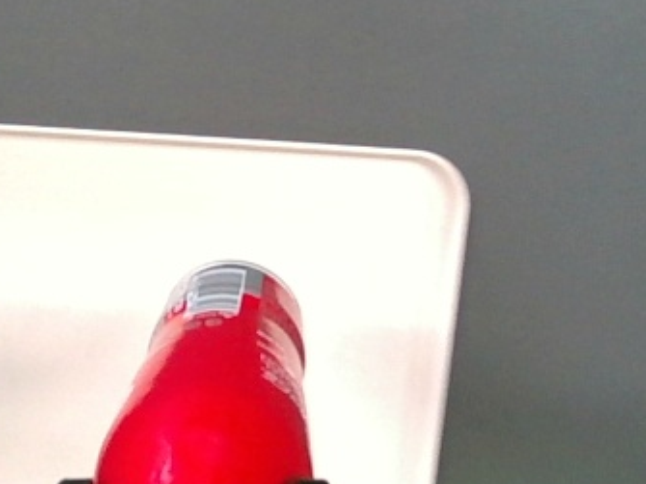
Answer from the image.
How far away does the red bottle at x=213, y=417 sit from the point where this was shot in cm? 14.5
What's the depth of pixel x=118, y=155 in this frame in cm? 45.0
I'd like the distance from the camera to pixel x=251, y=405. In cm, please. 15.2
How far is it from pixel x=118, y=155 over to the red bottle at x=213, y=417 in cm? 33.5
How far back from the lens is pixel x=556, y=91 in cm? 47.7
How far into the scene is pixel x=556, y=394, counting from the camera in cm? 51.3
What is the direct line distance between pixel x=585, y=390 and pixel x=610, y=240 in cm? 10.2
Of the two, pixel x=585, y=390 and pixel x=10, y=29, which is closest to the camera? pixel x=10, y=29
